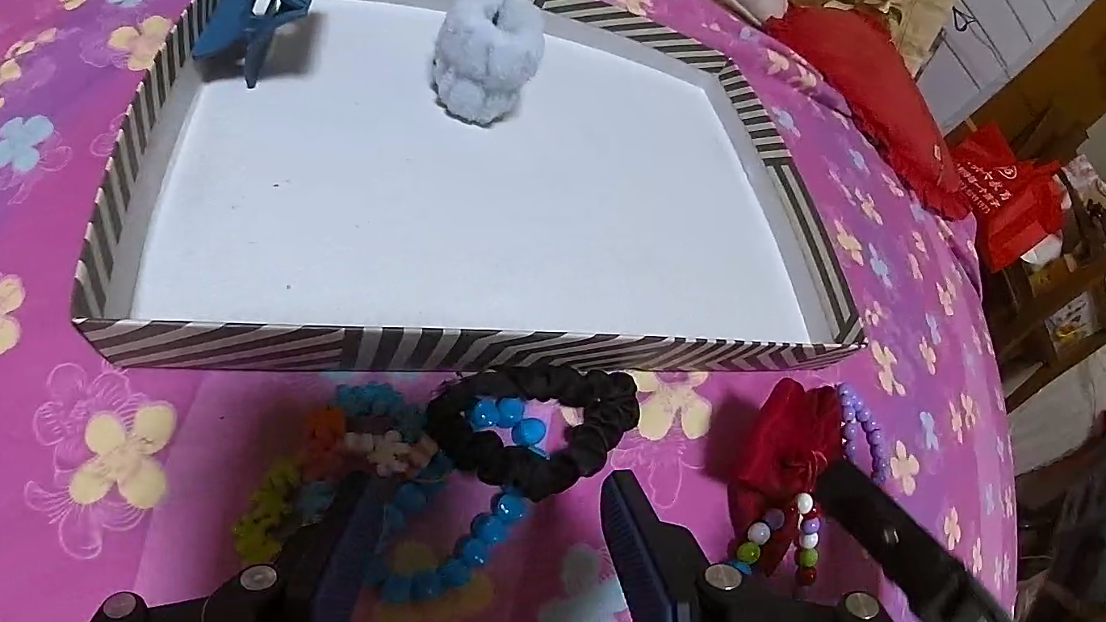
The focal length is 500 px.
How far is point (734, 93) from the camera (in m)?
0.282
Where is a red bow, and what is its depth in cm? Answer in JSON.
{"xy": [796, 439], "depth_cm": 17.5}
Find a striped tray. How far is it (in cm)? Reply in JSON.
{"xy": [127, 341], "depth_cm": 10.6}
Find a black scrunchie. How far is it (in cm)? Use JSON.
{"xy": [607, 396], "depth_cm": 17.0}
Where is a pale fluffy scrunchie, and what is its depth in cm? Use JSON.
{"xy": [491, 35], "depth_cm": 17.0}
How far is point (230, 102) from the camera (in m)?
0.172
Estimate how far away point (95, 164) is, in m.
0.145
